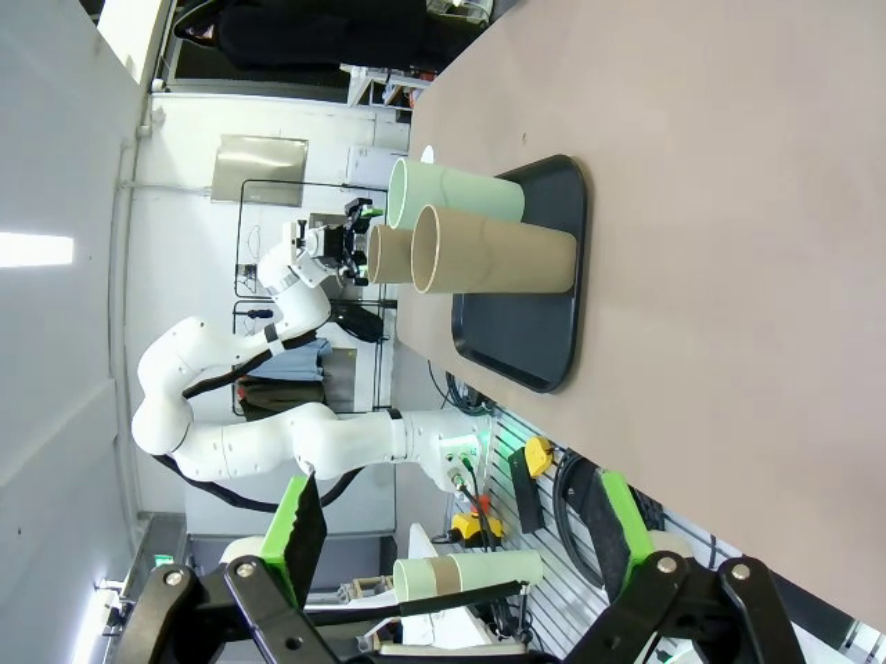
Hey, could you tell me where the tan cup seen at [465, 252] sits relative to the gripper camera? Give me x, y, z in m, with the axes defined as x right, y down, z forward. (0.017, -0.081, 0.440)
